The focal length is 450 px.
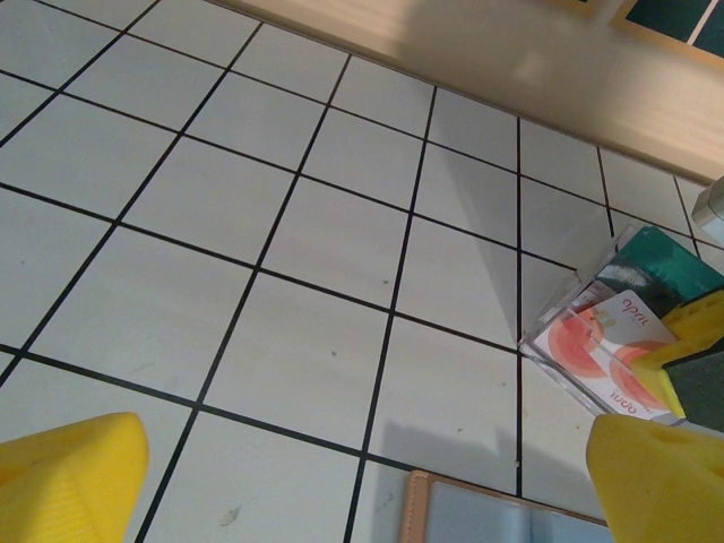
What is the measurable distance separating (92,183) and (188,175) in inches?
2.56

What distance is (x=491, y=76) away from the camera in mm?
504

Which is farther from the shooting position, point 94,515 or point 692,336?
point 692,336

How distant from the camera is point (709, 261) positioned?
44.7cm

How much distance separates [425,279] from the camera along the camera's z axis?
13.52 inches

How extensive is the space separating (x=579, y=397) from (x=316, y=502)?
0.198 metres

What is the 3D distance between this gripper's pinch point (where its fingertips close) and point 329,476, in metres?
0.176

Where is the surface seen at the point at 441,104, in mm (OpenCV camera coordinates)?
(87, -181, 476)

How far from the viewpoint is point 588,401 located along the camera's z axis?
0.314 metres

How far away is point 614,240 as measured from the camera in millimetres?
407

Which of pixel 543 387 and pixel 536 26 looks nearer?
pixel 543 387

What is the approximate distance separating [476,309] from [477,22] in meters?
0.319

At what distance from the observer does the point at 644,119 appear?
508 millimetres

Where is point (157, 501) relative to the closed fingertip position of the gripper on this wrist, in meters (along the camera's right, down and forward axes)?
(-0.103, 0.080, 0.130)

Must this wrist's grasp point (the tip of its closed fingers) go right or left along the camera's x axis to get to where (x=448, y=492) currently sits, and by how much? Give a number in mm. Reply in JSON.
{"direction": "right", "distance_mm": 50}

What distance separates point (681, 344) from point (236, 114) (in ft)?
1.201

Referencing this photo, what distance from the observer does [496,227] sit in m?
0.394

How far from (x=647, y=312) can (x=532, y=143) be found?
0.855 ft

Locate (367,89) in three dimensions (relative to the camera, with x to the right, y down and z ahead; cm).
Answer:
(0.7, -18.8, 45.6)

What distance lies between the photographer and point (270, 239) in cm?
32.7

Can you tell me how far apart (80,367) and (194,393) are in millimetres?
63

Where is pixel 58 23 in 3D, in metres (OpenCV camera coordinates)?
(-0.268, -0.223, 0.394)

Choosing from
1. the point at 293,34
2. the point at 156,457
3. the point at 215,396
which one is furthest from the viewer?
the point at 293,34

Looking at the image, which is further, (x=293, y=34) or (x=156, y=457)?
(x=293, y=34)

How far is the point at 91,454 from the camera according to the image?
7.7 centimetres

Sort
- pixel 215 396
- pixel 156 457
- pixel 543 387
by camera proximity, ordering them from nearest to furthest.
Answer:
pixel 156 457 → pixel 215 396 → pixel 543 387

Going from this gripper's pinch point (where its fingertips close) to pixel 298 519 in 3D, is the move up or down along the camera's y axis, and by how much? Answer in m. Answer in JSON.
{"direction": "down", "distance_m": 0.096}
